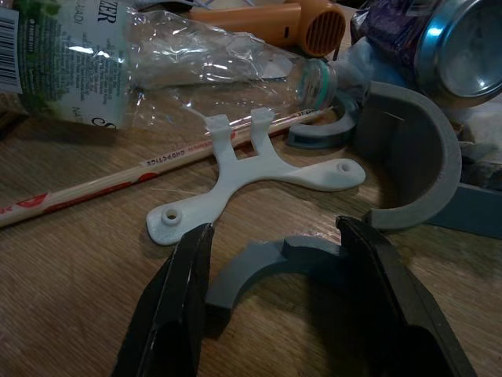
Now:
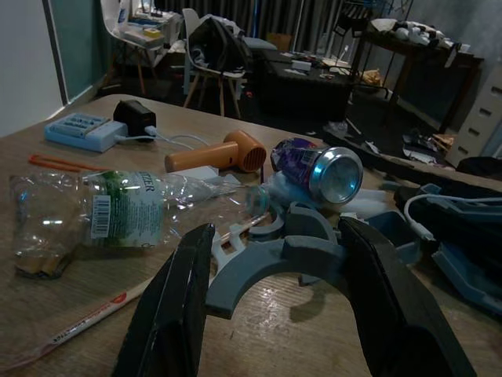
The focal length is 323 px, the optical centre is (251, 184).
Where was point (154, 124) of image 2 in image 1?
out of view
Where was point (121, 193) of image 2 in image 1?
[44, 13]
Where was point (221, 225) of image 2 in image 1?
[246, 116]
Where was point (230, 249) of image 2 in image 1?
[251, 152]
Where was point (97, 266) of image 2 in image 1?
[36, 150]
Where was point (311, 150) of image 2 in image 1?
out of view
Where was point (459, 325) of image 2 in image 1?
out of view
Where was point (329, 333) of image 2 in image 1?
hidden
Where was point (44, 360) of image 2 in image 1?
out of view
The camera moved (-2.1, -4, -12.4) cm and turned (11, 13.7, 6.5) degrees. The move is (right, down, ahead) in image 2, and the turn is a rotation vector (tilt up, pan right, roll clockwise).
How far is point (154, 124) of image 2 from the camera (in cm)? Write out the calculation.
In image 1: out of view, so can't triangulate
Estimated depth ~ 44.7 cm
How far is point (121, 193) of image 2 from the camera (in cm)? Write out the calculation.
In image 1: (44, 13)
Lens distortion: small
With the camera's turn undone = (44, 13) rotated by (-11, -13.7, -6.5) degrees = (-81, 90)
Shift in x = -81 - 121 = -202 px
Pixels from centre = -81 - 251 = -332 px
Depth = (focal length * move right - pixels from centre * move ahead) / shift = (323 * (-2.1) - (-332) * (-12.4)) / (-202) = (-678.3 - 4116.8) / (-202) = -4795.1 / (-202) = 23.7 cm
